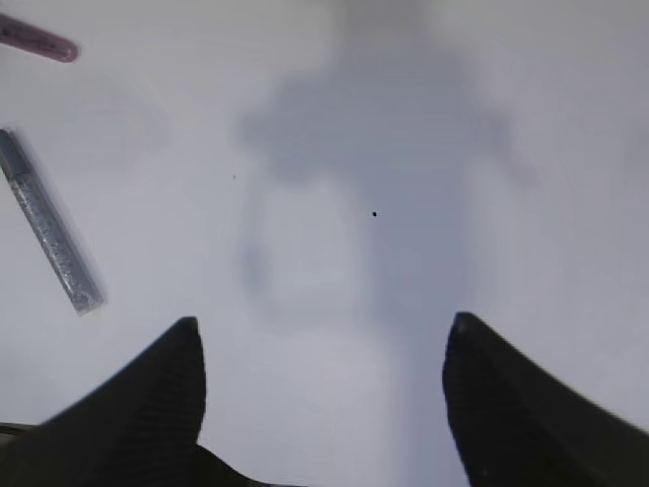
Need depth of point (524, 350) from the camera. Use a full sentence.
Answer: Seen from the camera, point (524, 350) lies at a depth of 31.9 cm.
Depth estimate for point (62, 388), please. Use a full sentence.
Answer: From where the picture was taken, point (62, 388) is about 33.5 cm away.
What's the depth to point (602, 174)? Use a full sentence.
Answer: From the lens, point (602, 174) is about 31.3 cm away.
